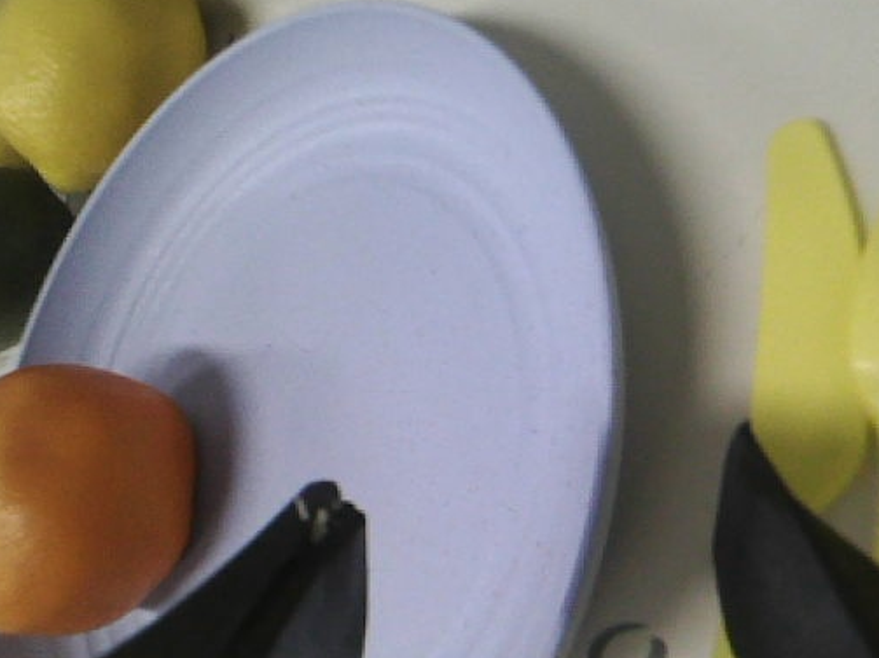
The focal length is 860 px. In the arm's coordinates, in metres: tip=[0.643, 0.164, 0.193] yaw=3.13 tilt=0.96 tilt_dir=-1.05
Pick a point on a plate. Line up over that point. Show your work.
Plate: pixel (341, 248)
Going straight down, the gripper lands at: (726, 579)
Offset right in the picture: about -0.102 m
Offset up in the picture: about 0.099 m
Picture right, in the arm's axes = (cos(yaw), sin(yaw)) = (cos(3.13), sin(3.13)) = (-1.000, 0.012)
Picture up, in the arm's axes = (-sin(yaw), cos(yaw)) = (-0.012, -1.000)
Move = offset right * picture right + offset up * picture up = -0.102 * (-1.000, 0.012) + 0.099 * (-0.012, -1.000) = (0.101, -0.100) m
Goal = tip + move = (0.643, 0.164) + (0.101, -0.100) = (0.744, 0.064) m
Length of the move = sqrt(0.101^2 + (-0.100)^2) = 0.142 m
Already lined up (within 0.02 m)? 0.142 >= 0.02, so no
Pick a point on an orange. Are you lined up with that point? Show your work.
Orange: pixel (77, 452)
Going straight down, the gripper lands at: (726, 579)
Offset right in the picture: about -0.141 m
Offset up in the picture: about 0.036 m
Picture right, in the arm's axes = (cos(yaw), sin(yaw)) = (cos(3.13), sin(3.13)) = (-1.000, 0.012)
Picture up, in the arm's axes = (-sin(yaw), cos(yaw)) = (-0.012, -1.000)
Move = offset right * picture right + offset up * picture up = -0.141 * (-1.000, 0.012) + 0.036 * (-0.012, -1.000) = (0.141, -0.038) m
Goal = tip + move = (0.643, 0.164) + (0.141, -0.038) = (0.784, 0.126) m
Length of the move = sqrt(0.141^2 + (-0.038)^2) = 0.146 m
Lined up (within 0.02 m)? 0.146 >= 0.02, so no
